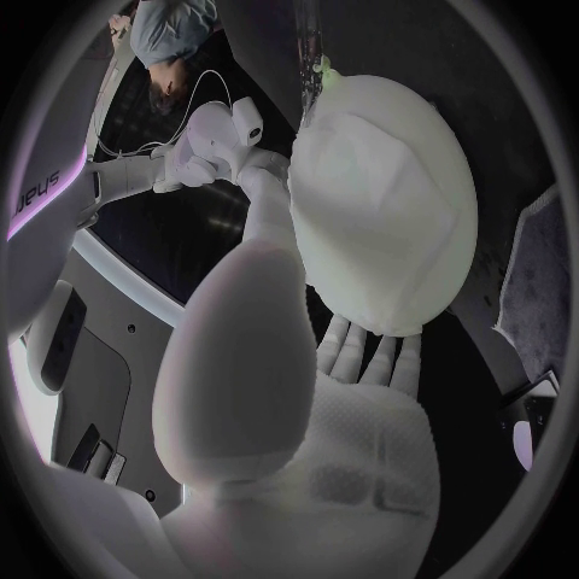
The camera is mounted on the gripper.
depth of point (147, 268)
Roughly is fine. 106 cm
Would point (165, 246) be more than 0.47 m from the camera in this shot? Yes
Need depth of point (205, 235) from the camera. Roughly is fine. 104 cm
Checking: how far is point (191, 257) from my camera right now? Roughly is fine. 111 cm
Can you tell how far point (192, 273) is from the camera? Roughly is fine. 119 cm
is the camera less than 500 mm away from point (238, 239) No
